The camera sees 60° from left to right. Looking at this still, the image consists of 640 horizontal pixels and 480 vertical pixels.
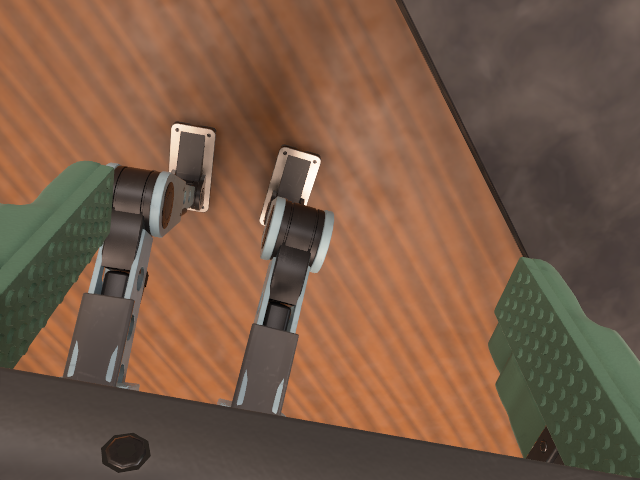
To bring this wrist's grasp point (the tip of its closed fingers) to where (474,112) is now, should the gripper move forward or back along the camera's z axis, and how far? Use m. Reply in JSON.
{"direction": "forward", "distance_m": 0.255}

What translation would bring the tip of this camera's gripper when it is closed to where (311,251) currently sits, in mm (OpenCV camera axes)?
(-11, 15, 617)

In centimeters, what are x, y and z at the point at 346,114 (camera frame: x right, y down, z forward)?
(5.6, -26.3, 115.9)

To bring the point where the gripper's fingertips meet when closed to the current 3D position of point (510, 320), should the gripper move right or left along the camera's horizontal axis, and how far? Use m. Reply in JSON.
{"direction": "right", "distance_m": 0.053}

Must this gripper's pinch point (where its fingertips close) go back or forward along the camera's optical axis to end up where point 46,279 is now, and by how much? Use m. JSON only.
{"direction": "back", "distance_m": 0.043}

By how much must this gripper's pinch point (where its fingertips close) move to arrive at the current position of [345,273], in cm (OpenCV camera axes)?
(6.3, 8.0, 119.5)

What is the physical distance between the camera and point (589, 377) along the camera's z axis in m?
0.114

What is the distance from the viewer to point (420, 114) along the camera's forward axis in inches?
45.64

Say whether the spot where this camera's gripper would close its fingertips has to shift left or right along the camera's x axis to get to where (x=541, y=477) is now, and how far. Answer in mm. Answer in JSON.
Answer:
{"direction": "right", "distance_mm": 27}

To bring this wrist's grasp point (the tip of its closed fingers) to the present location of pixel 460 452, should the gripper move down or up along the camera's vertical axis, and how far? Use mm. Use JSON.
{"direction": "down", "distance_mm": 25}

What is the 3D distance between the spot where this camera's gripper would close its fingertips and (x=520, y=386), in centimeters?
13.3

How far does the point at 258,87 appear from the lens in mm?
1133

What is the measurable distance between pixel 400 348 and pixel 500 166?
109.0 centimetres

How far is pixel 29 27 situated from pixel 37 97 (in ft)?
0.451

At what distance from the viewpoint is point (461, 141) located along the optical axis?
1187 millimetres

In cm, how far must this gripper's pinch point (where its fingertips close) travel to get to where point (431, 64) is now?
29.4

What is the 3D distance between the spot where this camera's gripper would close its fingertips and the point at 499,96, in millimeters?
301

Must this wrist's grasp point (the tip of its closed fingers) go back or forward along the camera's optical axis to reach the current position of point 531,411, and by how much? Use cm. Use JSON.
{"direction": "forward", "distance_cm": 6.8}

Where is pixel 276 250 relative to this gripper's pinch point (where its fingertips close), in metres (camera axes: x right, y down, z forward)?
(-0.060, 0.013, 0.617)
